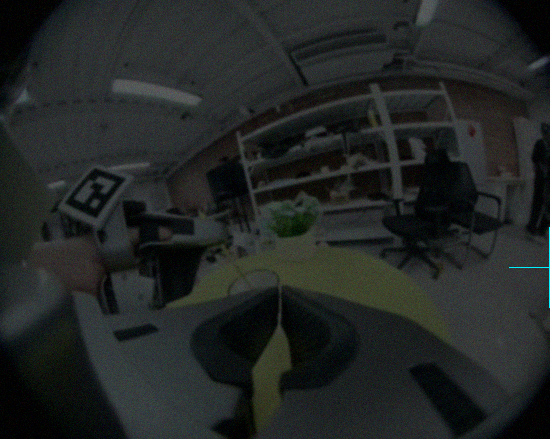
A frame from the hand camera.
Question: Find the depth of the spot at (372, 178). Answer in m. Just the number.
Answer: 1.90

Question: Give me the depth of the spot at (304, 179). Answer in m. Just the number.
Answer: 1.84

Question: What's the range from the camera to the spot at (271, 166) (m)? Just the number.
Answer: 2.69

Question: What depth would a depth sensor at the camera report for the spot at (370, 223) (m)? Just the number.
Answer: 1.95

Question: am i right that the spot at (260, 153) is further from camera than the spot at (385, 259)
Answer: Yes.

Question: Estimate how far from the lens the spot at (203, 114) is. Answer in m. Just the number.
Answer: 2.47

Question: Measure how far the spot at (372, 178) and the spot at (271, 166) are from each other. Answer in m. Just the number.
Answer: 1.87

